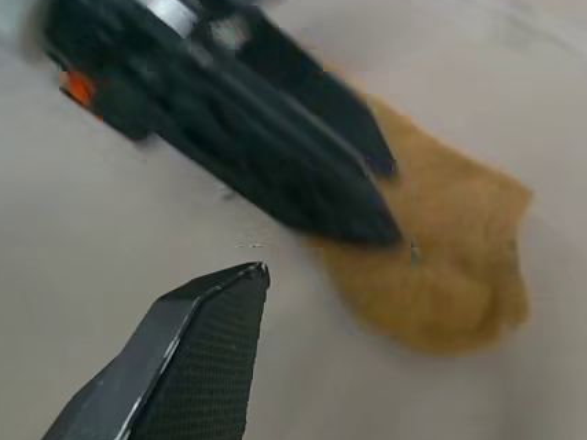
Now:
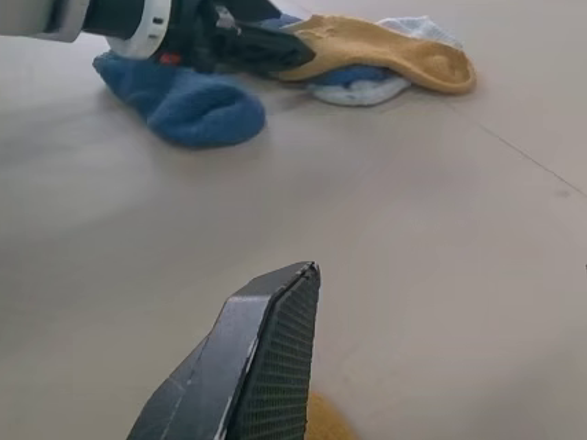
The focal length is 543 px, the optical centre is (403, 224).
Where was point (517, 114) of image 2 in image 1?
out of view
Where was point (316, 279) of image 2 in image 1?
on the gripper
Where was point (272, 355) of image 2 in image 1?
on the gripper
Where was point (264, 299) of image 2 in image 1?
on the gripper
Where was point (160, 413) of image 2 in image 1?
on the gripper
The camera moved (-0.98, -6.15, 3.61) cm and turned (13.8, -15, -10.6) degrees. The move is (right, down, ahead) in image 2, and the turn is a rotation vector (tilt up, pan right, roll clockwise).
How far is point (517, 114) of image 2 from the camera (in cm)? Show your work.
Match in image 1: out of view, so can't triangulate
Estimated depth ≈ 41.1 cm
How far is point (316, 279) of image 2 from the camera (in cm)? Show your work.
Match in image 1: it moves with the camera, so can't triangulate
Estimated depth ≈ 10.0 cm
